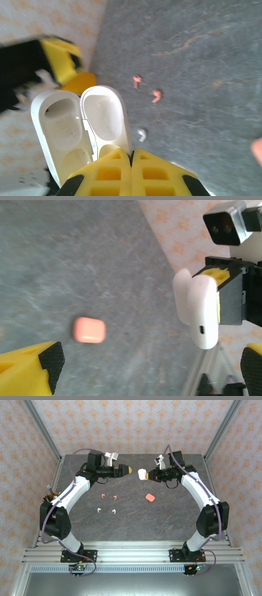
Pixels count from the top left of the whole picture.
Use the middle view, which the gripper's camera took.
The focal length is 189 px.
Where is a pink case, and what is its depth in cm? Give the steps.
Location: (88, 330)
Opposite edges: (73, 329), (105, 329)
Size in pixels = 105 - 73 = 32 px
Real size ≈ 6.2 cm
Depth = focal length · real size / size in pixels = 189 · 6.2 / 32 = 36.6 cm
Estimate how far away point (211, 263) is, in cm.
24.3
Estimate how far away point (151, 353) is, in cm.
46.9
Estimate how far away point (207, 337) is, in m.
0.14
